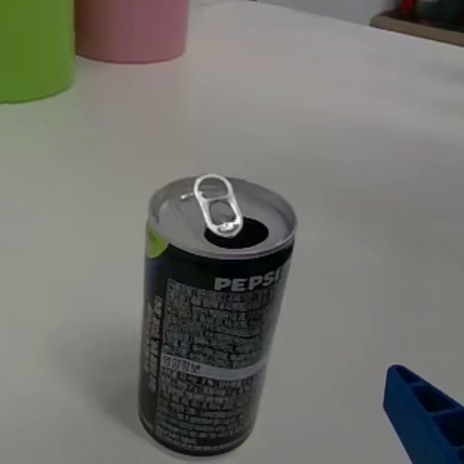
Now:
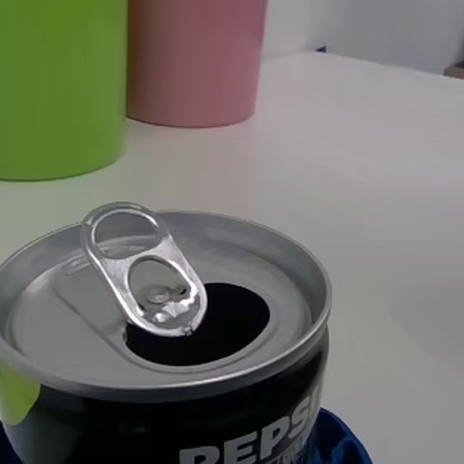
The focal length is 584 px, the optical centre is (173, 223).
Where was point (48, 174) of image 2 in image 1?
[13, 98]
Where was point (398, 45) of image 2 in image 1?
out of view
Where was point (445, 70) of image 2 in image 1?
[371, 20]
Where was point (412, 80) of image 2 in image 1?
[326, 26]
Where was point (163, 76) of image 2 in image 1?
[107, 19]
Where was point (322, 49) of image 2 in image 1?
out of view
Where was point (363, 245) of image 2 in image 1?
[255, 147]
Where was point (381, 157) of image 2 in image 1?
[283, 87]
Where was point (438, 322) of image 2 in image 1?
[296, 193]
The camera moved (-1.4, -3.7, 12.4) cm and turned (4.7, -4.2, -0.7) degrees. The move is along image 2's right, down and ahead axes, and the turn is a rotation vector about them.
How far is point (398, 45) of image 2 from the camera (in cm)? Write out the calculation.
In image 1: out of view, so can't triangulate
Depth ~ 112.8 cm
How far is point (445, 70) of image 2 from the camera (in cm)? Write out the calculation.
In image 1: (371, 20)
Lens distortion: small
Corrected for the turn = (371, 20) rotated by (-4.7, 4.2, 0.7) degrees = (417, 70)
Shift in x = 417 - 445 = -28 px
Pixels from centre = 417 - 173 = 244 px
Depth = (focal length * move right - pixels from centre * move ahead) / shift = (584 * (-1.4) - 244 * 12.4) / (-28) = (-817.6 - 3025.6) / (-28) = -3843.2 / (-28) = 137.3 cm
